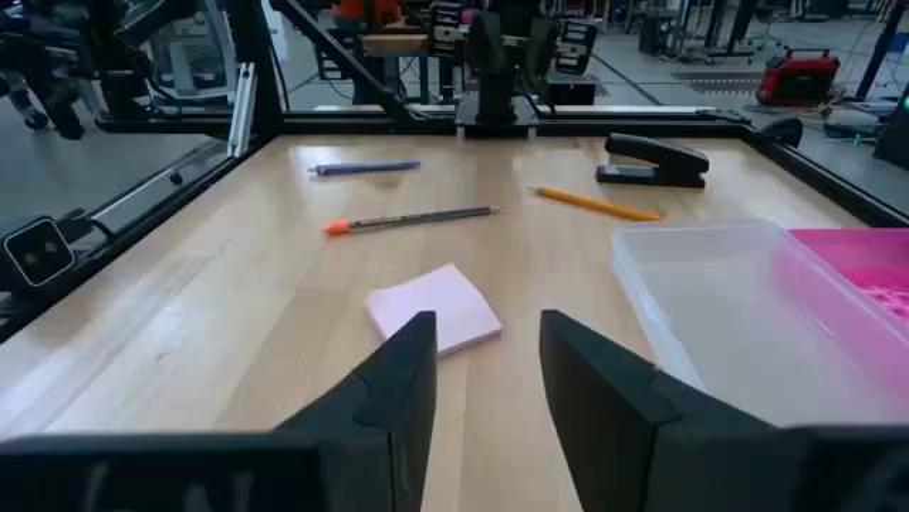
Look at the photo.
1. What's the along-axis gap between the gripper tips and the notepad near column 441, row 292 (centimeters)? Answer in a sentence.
Looking down the gripper's axis, the fingertips are behind the notepad near column 441, row 292 by 21.5 centimeters.
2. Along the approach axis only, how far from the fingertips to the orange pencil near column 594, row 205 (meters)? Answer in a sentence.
Ignoring sideways offset, the orange pencil near column 594, row 205 is ahead of the fingertips along the gripper's pointing direction by 0.376 meters.
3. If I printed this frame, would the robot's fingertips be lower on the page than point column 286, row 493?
No.
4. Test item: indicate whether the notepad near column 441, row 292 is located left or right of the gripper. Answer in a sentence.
In the photo, the notepad near column 441, row 292 is found to the left of the gripper.
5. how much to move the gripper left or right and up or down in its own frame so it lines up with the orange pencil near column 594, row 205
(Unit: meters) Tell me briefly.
Go 0.141 meters right and 0.065 meters down.
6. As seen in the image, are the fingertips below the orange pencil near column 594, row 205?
Yes.
